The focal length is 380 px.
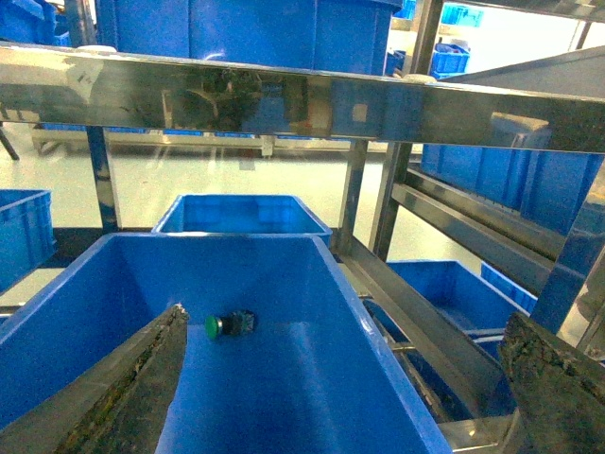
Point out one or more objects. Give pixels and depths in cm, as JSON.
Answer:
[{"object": "black collar", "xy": [229, 324], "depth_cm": 61.9}]

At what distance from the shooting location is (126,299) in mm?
613

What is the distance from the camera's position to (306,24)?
0.565 metres

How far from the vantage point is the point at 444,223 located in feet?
2.621

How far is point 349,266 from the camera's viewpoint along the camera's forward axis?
1044 millimetres

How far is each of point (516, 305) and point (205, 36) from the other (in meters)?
1.138

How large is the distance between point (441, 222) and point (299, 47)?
1.500 ft

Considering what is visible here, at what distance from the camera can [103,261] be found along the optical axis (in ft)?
1.792

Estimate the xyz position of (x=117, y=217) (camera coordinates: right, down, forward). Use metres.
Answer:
(-0.491, -0.047, 0.975)

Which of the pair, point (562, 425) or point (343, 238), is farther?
point (343, 238)

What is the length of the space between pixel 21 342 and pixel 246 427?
0.262 metres

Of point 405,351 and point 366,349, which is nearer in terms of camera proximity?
point 366,349

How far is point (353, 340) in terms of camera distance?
1.340 ft

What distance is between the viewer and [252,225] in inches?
42.39

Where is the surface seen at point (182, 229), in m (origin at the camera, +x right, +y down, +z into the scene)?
(-0.341, -0.016, 1.029)

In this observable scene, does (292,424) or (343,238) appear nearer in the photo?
(292,424)

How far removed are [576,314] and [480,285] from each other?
99.7 cm

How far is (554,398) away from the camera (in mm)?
79
